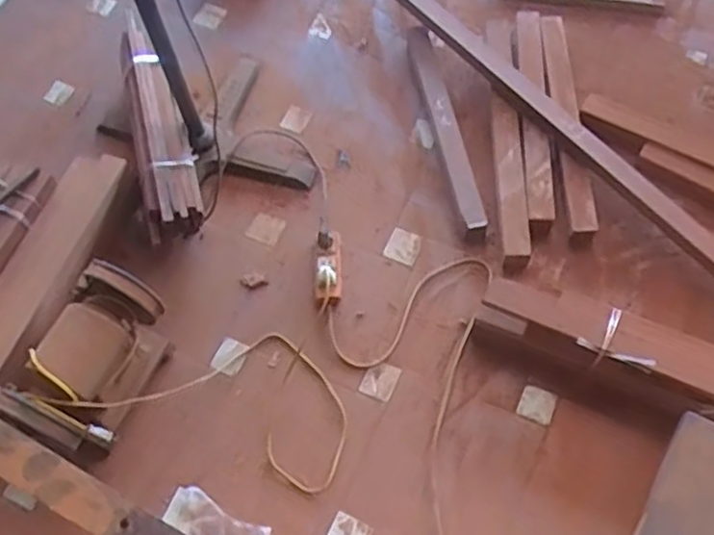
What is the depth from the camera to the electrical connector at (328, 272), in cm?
157.6
